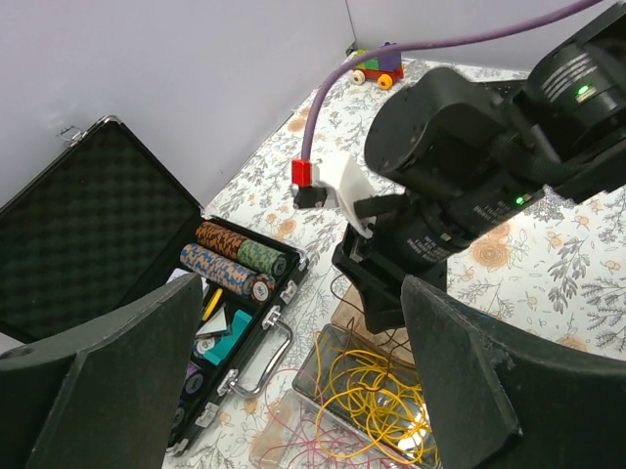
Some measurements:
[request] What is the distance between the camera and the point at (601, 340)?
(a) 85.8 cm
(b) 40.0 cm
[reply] (b) 40.0 cm
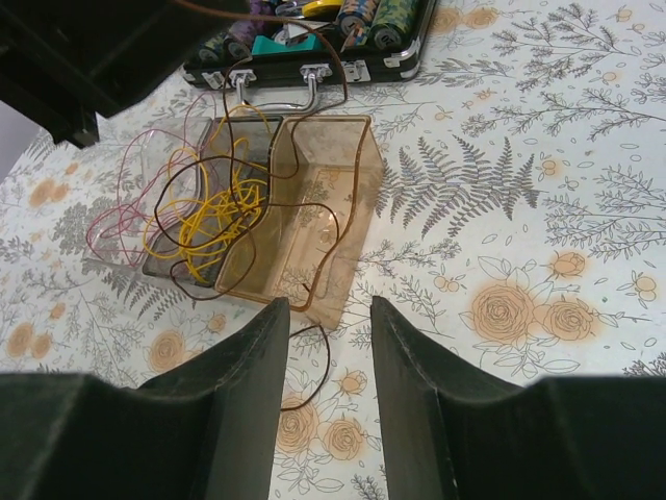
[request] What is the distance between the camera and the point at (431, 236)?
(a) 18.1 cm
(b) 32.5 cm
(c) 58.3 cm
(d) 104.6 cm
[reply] (b) 32.5 cm
